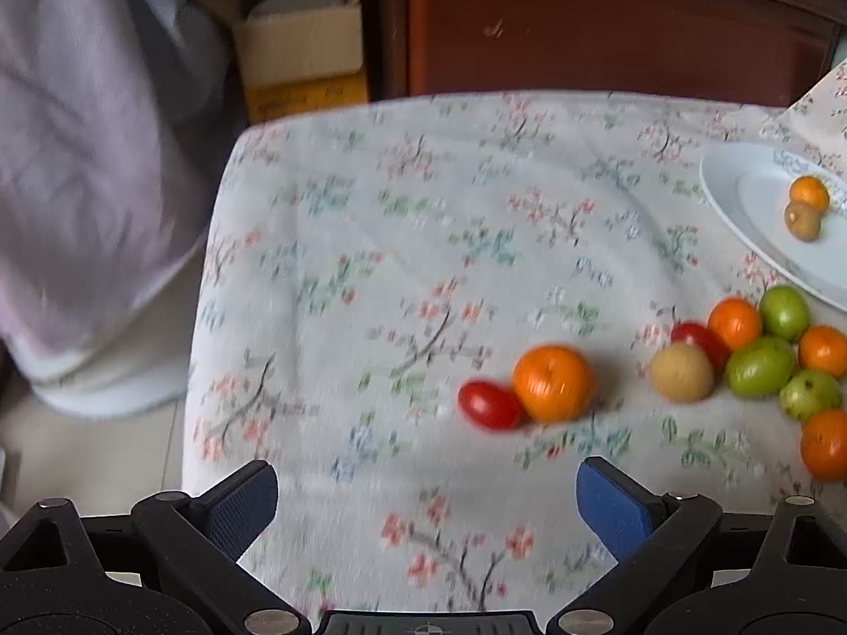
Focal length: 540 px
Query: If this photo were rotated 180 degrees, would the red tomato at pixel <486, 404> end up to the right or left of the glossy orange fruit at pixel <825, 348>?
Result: Right.
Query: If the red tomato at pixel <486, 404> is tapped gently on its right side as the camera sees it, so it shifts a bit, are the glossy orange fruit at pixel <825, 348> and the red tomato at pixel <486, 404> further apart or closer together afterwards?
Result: Further apart.
